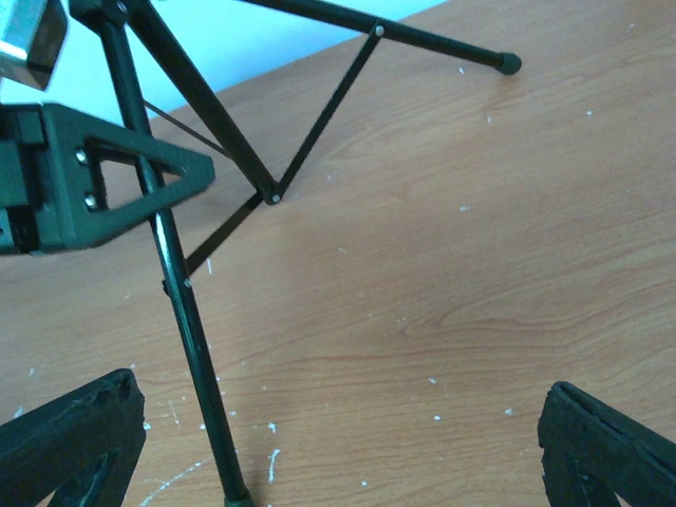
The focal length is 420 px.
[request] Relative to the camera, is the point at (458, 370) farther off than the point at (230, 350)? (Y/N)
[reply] N
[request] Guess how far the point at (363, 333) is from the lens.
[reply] 302 mm
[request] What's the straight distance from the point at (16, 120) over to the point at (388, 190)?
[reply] 262 mm
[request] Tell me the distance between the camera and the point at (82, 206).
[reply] 193 mm
